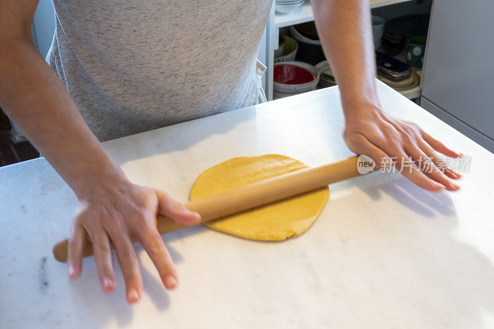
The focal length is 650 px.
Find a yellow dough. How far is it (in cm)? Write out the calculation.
Pixel: (267, 215)
Edge pixels: (197, 178), (316, 216)
Size in pixels = √((316 − 197)² + (216 − 178)²) = 125 px
True size ≈ 17.7 cm
Depth = focal length × true size ÷ size in pixels = 650 × 17.7 ÷ 125 = 92.0 cm
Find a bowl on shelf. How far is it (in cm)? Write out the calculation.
Pixel: (294, 78)
Edge pixels: (273, 78), (318, 76)
Size in pixels = √((318 − 273)² + (78 − 76)²) = 45 px
True size ≈ 12.1 cm
Depth = focal length × true size ÷ size in pixels = 650 × 12.1 ÷ 45 = 174.8 cm
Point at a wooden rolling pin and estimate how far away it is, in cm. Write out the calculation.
Pixel: (248, 198)
Edge pixels: (53, 255), (357, 161)
Size in pixels = √((357 − 53)² + (255 − 161)²) = 318 px
True size ≈ 44.3 cm
Depth = focal length × true size ÷ size in pixels = 650 × 44.3 ÷ 318 = 90.6 cm
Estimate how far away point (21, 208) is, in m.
0.925
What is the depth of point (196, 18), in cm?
98.3
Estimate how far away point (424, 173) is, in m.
0.942
